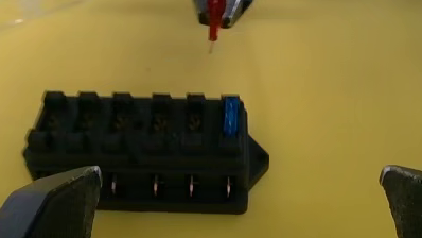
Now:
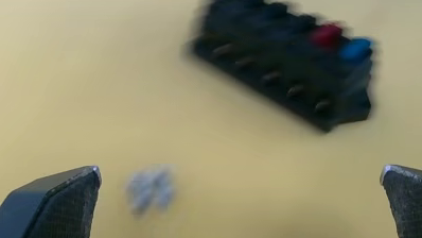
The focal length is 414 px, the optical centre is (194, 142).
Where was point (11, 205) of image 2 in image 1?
on the gripper
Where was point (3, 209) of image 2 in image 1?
on the gripper
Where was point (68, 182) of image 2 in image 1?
on the gripper
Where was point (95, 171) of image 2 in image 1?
on the gripper
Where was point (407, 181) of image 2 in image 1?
on the gripper
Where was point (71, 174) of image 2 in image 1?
on the gripper
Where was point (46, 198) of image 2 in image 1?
on the gripper
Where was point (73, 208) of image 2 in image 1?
on the gripper
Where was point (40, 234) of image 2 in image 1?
on the gripper
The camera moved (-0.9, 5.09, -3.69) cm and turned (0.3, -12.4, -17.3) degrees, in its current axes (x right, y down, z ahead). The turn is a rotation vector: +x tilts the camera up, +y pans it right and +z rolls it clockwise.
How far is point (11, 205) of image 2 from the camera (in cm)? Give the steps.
Same point in image 1: it moves with the camera, so can't triangulate
Depth ~ 7.2 cm
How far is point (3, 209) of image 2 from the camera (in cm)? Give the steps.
Same point in image 1: it moves with the camera, so can't triangulate
Depth ~ 7.1 cm
